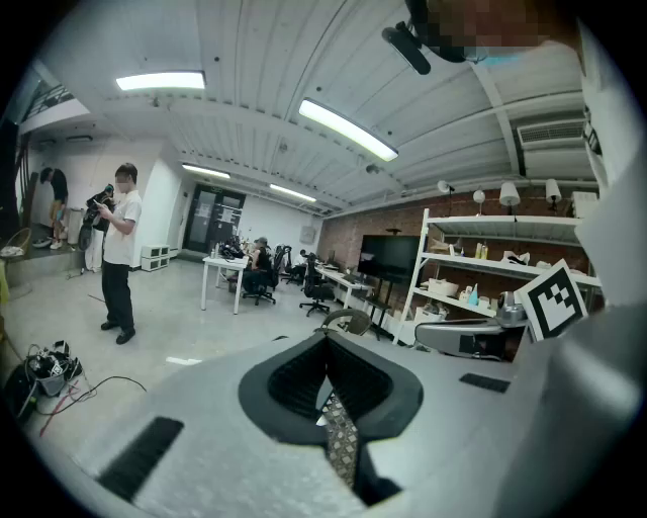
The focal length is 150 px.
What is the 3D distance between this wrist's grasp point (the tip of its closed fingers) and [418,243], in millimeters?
2288

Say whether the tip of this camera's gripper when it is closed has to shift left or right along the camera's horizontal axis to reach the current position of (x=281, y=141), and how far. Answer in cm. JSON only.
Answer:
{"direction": "left", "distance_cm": 79.8}

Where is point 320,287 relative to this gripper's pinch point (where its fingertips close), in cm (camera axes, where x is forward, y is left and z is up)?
(293.0, 9.2, -53.1)

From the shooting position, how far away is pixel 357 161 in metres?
2.378

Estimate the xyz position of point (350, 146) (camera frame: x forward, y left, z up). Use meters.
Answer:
(2.176, -0.415, 1.864)

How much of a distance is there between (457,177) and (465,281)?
1.875m

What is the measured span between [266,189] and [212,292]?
3.444 meters

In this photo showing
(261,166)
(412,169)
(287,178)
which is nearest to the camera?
(412,169)

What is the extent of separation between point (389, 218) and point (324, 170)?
5.982 feet

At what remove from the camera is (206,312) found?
1.862 m

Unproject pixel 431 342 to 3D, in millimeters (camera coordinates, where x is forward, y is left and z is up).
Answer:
(155, -132, -105)

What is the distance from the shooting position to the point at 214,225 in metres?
4.605

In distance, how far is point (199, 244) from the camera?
4.495 m

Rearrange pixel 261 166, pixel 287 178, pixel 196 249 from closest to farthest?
pixel 261 166, pixel 287 178, pixel 196 249

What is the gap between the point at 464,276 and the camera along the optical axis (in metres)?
1.656

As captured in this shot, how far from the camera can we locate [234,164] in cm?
326.6

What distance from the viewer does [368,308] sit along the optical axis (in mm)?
3059

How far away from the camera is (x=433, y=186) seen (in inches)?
91.66

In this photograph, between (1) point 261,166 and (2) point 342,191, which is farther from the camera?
(2) point 342,191

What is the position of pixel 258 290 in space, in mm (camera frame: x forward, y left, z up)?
(2989, 1386, -665)

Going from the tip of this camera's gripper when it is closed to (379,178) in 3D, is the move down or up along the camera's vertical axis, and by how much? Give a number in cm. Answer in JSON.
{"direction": "up", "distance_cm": 161.4}

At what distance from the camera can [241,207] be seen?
15.858 feet

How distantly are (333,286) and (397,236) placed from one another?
242.2 cm

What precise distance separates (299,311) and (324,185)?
10.758 feet

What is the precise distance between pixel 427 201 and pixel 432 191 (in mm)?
219

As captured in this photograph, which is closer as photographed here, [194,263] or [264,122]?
[264,122]

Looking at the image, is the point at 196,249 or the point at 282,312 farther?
the point at 196,249
